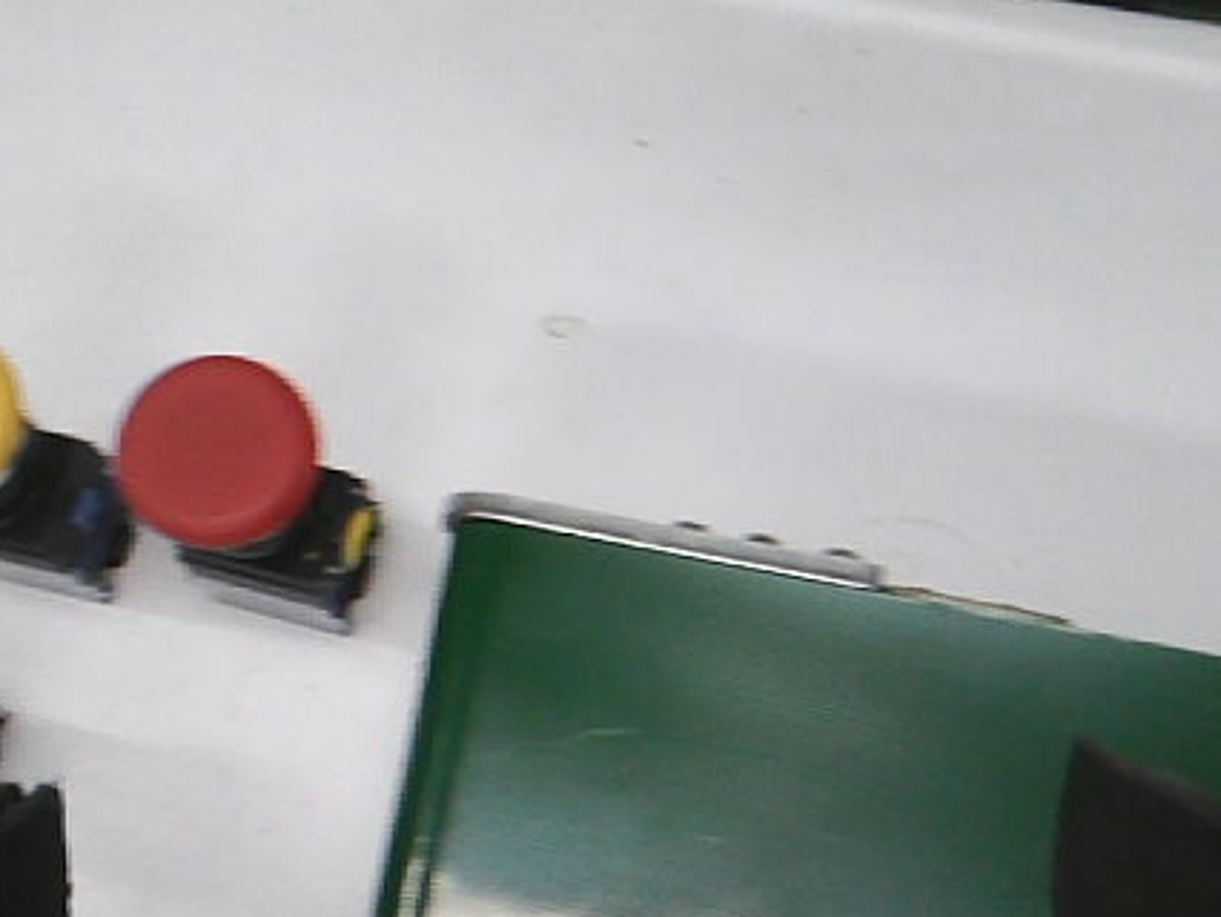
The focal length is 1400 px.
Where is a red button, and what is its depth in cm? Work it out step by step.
Pixel: (222, 442)
Endpoints: (118, 452), (316, 452)
Apparent size = 316 - 118 = 198 px
True size ≈ 3.6 cm
Distance from the camera = focal length × true size / apparent size = 1400 × 3.6 / 198 = 25.5 cm
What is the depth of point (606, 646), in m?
0.251
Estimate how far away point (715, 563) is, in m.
0.254
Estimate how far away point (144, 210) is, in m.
0.360
